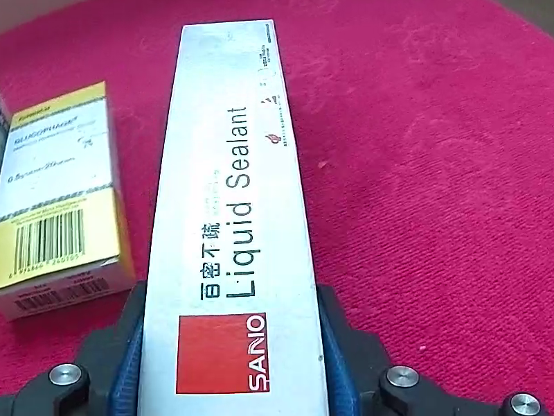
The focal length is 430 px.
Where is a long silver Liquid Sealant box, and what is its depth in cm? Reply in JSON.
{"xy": [234, 360], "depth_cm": 8.6}
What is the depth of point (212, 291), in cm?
9.8
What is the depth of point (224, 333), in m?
0.09
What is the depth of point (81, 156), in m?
0.17
